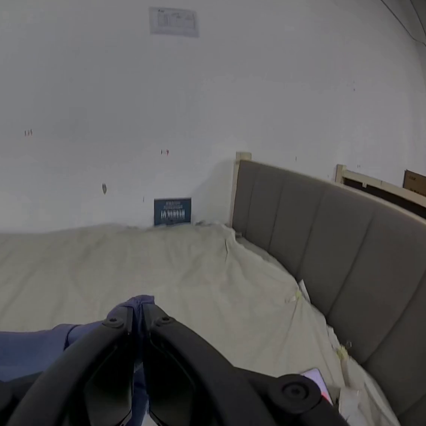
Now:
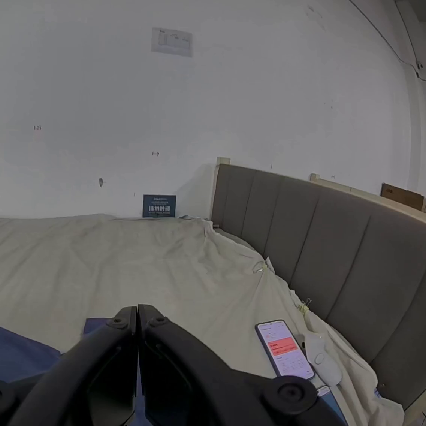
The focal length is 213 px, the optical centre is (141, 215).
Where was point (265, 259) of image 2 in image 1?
[298, 283]
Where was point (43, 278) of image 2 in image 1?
[36, 320]
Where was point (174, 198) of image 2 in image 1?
[188, 201]
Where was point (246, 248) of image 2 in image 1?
[277, 268]
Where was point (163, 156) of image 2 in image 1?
[174, 154]
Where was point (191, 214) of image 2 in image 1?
[209, 218]
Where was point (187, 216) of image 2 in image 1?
[204, 221]
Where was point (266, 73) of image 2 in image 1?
[283, 54]
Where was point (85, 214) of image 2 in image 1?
[90, 225]
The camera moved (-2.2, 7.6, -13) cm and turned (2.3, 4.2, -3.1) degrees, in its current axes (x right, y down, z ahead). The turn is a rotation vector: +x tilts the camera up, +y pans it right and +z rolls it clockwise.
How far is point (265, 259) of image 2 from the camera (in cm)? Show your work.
In image 1: (298, 283)
Lens distortion: too large to triangulate
Depth ~ 59.7 cm
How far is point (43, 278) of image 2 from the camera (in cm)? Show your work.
In image 1: (36, 320)
Lens distortion: too large to triangulate
Depth ~ 51.7 cm
